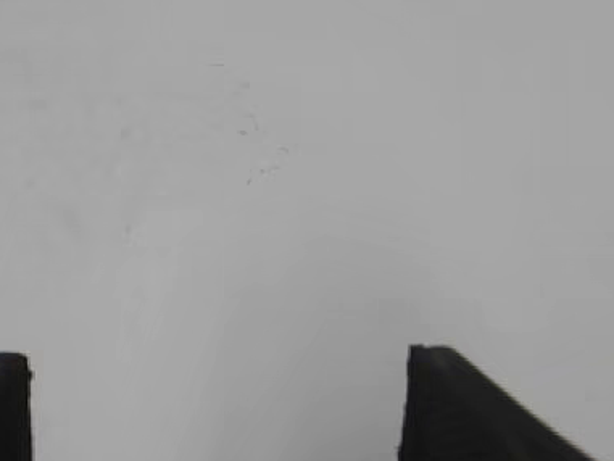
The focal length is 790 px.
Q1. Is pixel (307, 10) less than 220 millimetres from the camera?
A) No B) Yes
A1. A) No

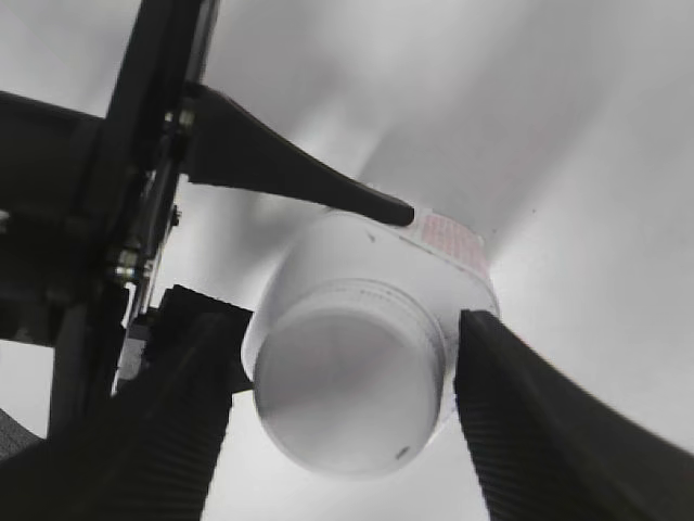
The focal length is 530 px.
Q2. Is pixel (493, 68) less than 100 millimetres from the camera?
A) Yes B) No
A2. B) No

